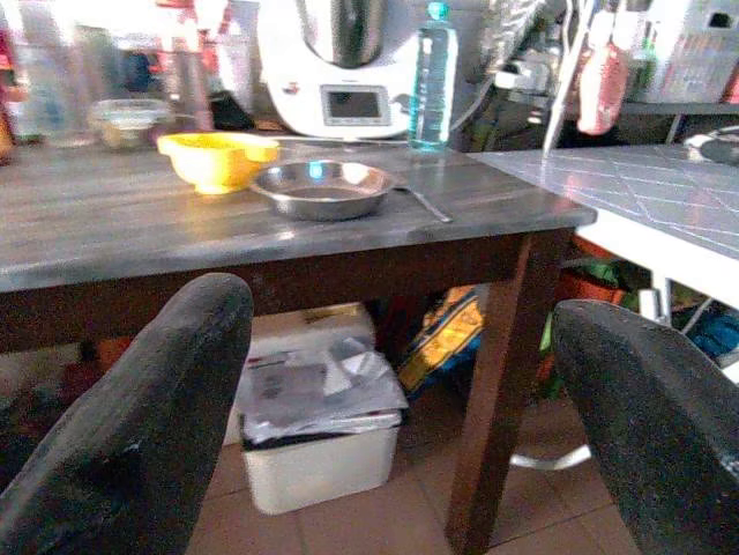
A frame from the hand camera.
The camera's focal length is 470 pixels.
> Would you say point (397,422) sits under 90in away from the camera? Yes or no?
Yes
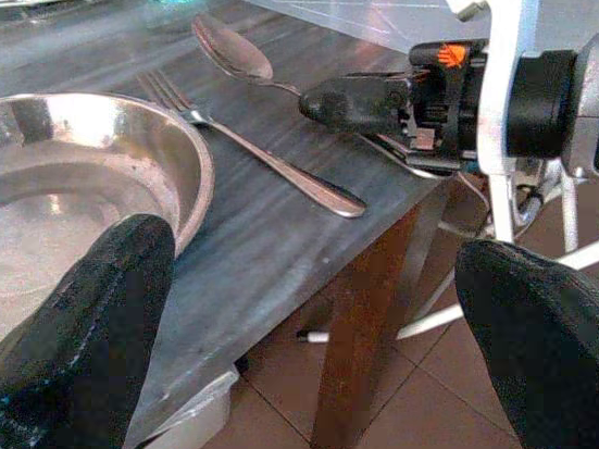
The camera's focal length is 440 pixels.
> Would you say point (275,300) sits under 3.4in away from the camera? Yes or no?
No
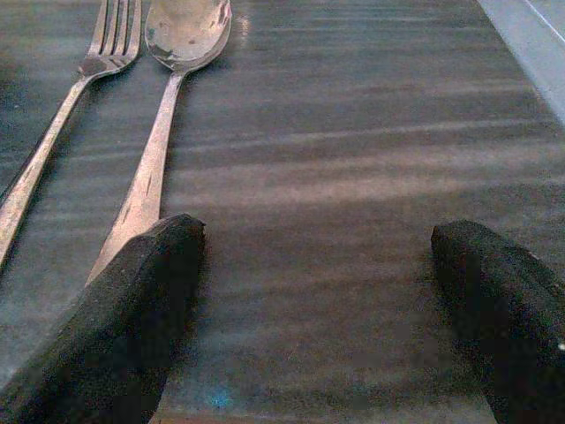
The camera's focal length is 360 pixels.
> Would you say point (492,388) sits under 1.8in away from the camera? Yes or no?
No
